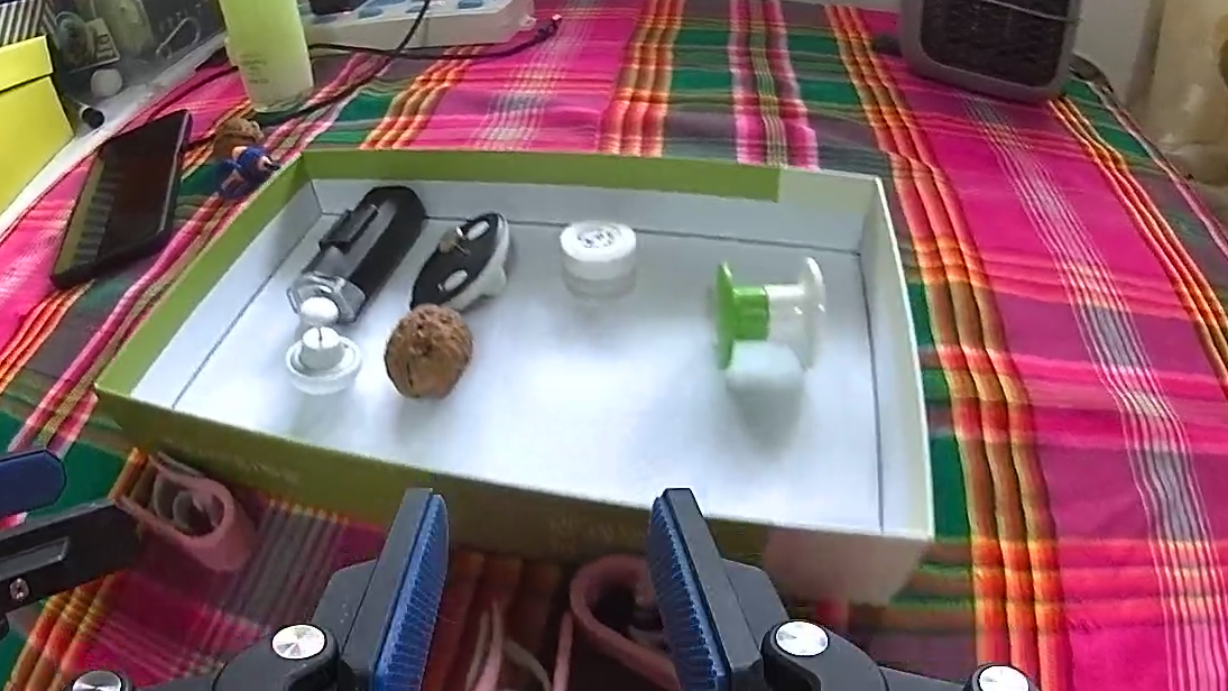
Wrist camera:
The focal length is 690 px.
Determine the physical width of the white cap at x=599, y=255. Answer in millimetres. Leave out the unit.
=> 26
